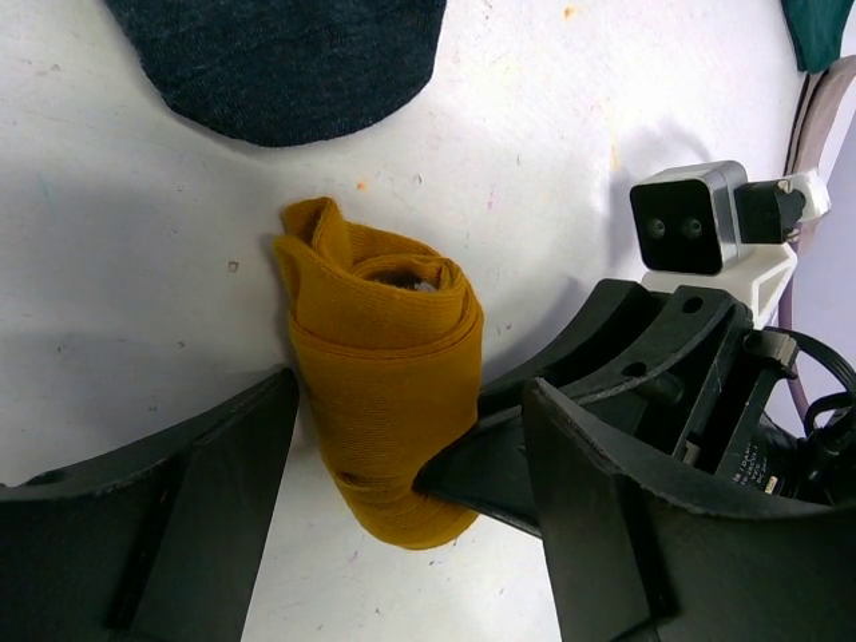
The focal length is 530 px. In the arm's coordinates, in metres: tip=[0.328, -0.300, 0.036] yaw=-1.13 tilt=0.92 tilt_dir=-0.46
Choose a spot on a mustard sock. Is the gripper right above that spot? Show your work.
Mustard sock: at (388, 348)
Going straight down, the gripper lands at: (349, 358)
Offset right in the picture: about -0.011 m, after correcting for the viewing angle (in raw pixels, the point is right of the landing spot)
Offset up in the picture: about 0.017 m
Picture right, in the arm's axes = (cos(yaw), sin(yaw)) = (cos(-1.13), sin(-1.13)) = (0.427, -0.904)
Picture up, in the arm's axes = (-sin(yaw), cos(yaw)) = (0.904, 0.427)
Move = offset right * picture right + offset up * picture up = -0.011 * (0.427, -0.904) + 0.017 * (0.904, 0.427) = (0.011, 0.017) m
Goal = tip + move = (0.328, -0.300) + (0.011, 0.017) = (0.339, -0.283) m
Length of the move = sqrt(0.011^2 + 0.017^2) = 0.02025 m
Lined up (within 0.02 m)? 0.02025 >= 0.02, so no
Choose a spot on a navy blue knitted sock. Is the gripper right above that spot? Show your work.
Navy blue knitted sock: at (269, 72)
Going straight down, the gripper lands at: (349, 358)
Offset right in the picture: about -0.027 m
Offset up in the picture: about 0.080 m
Picture right, in the arm's axes = (cos(yaw), sin(yaw)) = (cos(-1.13), sin(-1.13)) = (0.427, -0.904)
Picture up, in the arm's axes = (-sin(yaw), cos(yaw)) = (0.904, 0.427)
Move = offset right * picture right + offset up * picture up = -0.027 * (0.427, -0.904) + 0.080 * (0.904, 0.427) = (0.061, 0.059) m
Goal = tip + move = (0.328, -0.300) + (0.061, 0.059) = (0.389, -0.241) m
Length of the move = sqrt(0.061^2 + 0.059^2) = 0.085 m
Lined up (within 0.02 m)? 0.085 >= 0.02, so no
